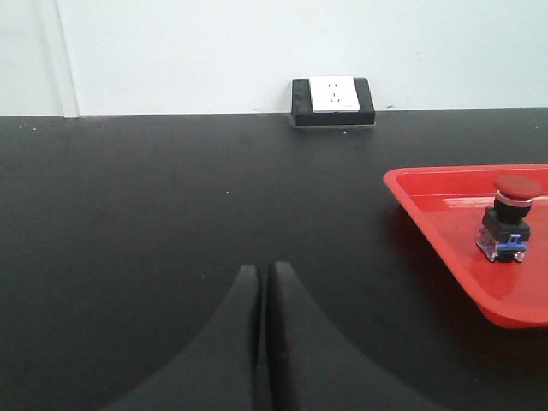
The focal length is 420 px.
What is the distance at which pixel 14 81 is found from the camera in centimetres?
80.4

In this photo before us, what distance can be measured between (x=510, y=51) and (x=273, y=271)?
90.9 cm

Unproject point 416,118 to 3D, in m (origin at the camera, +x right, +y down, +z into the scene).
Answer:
(0.290, -0.132, 0.815)

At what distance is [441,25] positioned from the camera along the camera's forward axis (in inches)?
31.53

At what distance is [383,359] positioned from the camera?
0.303m

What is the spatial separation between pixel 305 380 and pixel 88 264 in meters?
0.382

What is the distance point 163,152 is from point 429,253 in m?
0.421

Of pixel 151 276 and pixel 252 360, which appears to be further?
pixel 151 276

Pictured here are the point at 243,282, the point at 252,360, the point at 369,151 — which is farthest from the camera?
the point at 369,151

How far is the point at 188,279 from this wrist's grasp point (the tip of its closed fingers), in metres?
0.276

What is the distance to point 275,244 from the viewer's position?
432 mm

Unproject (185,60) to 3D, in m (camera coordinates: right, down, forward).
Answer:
(-0.152, -0.241, 0.806)

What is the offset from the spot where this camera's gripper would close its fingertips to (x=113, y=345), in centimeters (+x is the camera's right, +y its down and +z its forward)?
(-11.2, 8.7, 19.4)

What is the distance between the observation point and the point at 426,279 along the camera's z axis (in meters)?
0.380

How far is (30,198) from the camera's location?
52.6cm

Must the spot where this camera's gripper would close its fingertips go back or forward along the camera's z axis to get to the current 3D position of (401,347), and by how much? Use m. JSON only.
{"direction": "forward", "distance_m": 0.192}

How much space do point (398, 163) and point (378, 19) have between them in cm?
32.5

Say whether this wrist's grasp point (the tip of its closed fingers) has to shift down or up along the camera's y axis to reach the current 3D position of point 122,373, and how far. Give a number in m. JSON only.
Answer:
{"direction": "down", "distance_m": 0.098}

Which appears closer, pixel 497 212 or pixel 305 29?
pixel 497 212

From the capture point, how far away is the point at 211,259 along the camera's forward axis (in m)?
0.409

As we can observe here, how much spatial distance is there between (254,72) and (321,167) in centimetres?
30.4

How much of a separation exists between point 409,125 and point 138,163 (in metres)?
0.486

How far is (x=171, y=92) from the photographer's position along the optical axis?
831mm

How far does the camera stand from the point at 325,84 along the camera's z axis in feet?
2.639

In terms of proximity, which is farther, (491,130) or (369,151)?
(491,130)

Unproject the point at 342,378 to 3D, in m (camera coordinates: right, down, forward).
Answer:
(0.012, 0.029, 0.066)

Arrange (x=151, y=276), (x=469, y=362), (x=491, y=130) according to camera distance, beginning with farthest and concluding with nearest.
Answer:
(x=491, y=130) > (x=151, y=276) > (x=469, y=362)
